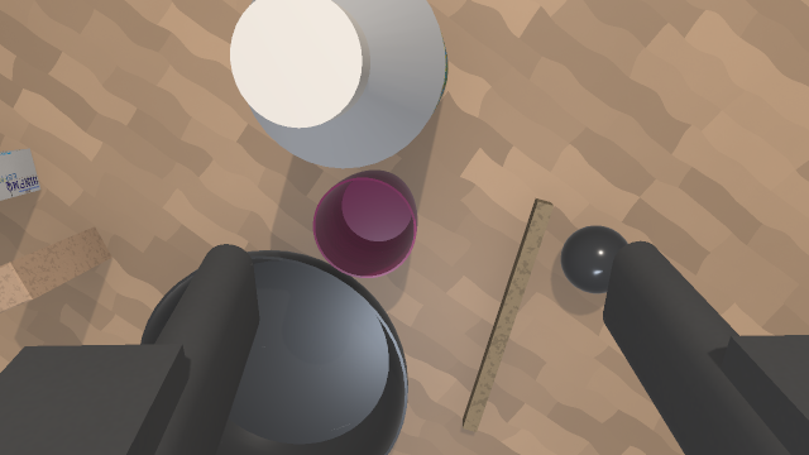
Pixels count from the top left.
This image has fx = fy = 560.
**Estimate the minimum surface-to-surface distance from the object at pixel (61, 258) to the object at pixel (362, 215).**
13.4 centimeters

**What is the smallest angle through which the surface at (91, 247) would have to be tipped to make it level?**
90°

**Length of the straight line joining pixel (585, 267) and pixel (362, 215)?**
11.8 centimeters

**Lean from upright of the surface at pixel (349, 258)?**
3°

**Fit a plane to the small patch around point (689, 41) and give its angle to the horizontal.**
0°

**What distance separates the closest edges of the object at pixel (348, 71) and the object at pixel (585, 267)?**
9.3 centimeters

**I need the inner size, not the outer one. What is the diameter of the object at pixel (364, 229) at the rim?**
4.6 centimeters

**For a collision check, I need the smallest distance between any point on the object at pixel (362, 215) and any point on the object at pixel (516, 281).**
5.8 centimeters

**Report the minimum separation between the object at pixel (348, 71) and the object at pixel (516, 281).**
7.0 centimeters

